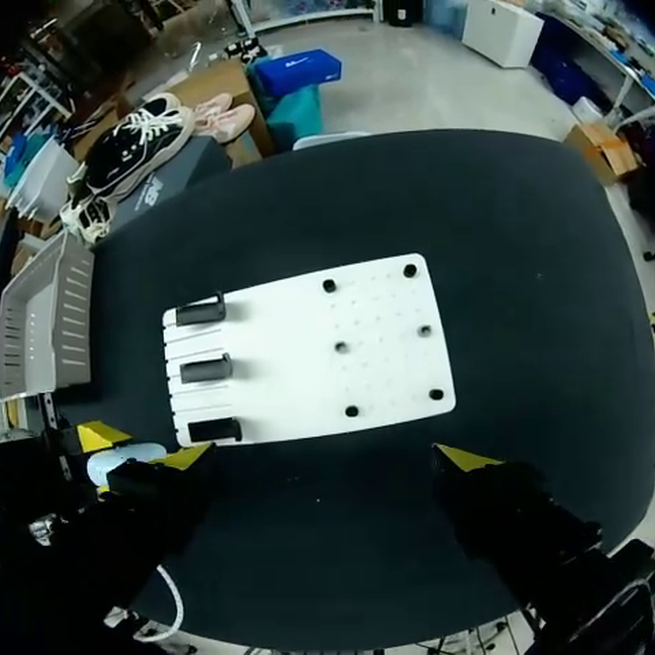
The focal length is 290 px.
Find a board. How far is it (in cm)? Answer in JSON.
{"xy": [307, 350], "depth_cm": 27.6}
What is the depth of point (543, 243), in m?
0.259
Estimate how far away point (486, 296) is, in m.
0.264
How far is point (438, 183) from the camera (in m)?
0.285
